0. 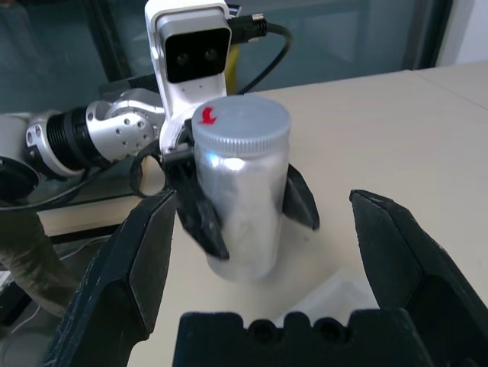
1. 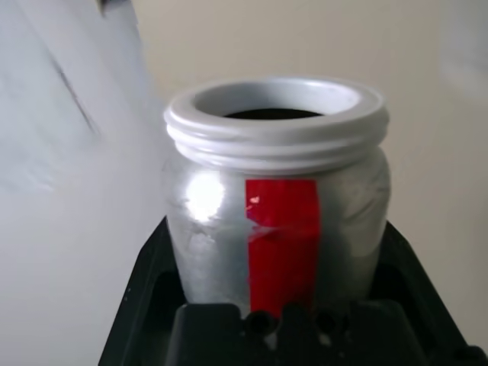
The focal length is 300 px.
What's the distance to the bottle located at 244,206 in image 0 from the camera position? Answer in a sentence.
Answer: The photo places the bottle located at 244,206 in image 0 at a depth of 16.8 cm.
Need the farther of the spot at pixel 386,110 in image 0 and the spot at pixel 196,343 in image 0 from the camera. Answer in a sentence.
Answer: Comparing the spot at pixel 386,110 in image 0 with the spot at pixel 196,343 in image 0, the object at greater depth is the spot at pixel 386,110 in image 0.
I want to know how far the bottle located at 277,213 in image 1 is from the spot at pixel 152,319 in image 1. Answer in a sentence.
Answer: The spot at pixel 152,319 in image 1 lies at a distance from the bottle located at 277,213 in image 1 of about 4.1 cm.
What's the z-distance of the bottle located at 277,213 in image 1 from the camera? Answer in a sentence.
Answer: The bottle located at 277,213 in image 1 sits 6.4 cm from the camera.
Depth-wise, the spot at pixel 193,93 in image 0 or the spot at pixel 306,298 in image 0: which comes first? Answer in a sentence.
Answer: Of the spot at pixel 193,93 in image 0 and the spot at pixel 306,298 in image 0, nearest the camera position is the spot at pixel 193,93 in image 0.
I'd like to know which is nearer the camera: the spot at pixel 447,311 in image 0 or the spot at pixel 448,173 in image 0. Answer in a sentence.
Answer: Looking at the spot at pixel 447,311 in image 0 and the spot at pixel 448,173 in image 0, what sits nearer the lens is the spot at pixel 447,311 in image 0.
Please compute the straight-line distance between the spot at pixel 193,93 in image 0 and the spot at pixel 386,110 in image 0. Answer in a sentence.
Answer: The estimated distance from the spot at pixel 386,110 in image 0 to the spot at pixel 193,93 in image 0 is 52.1 cm.
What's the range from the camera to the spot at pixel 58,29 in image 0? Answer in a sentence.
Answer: The spot at pixel 58,29 in image 0 lies at roughly 86.9 cm from the camera.
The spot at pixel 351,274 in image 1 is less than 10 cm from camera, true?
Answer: yes
